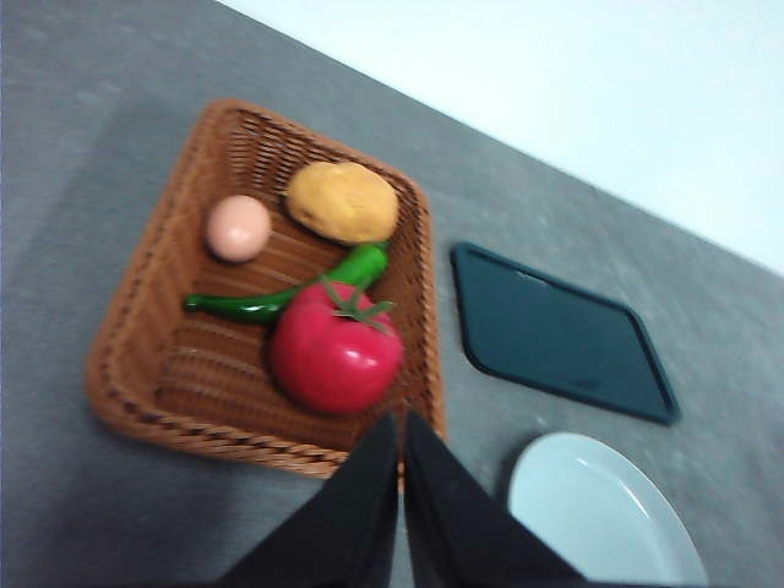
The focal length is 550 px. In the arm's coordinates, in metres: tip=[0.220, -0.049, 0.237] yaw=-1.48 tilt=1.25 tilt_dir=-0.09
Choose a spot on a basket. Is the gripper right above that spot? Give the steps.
Basket: pixel (148, 369)
Going straight down, the gripper lands: below the image
Gap right in the image ~ -0.063 m
Gap up in the image ~ 0.131 m
Image right, in the arm's axes = (cos(yaw), sin(yaw)) = (cos(-1.48), sin(-1.48)) = (0.091, -0.996)
Image up, in the arm's axes = (-sin(yaw), cos(yaw)) = (0.996, 0.091)
Move = gap right * image right + gap up * image up = -0.063 * (0.091, -0.996) + 0.131 * (0.996, 0.091) = (0.125, 0.075) m
Goal = tip + move = (0.220, -0.049) + (0.125, 0.075) = (0.345, 0.026) m
Distance to move = sqrt(0.125**2 + 0.075**2) = 0.146 m
Lined up (within 0.02 m)? 0.146 >= 0.02, so no
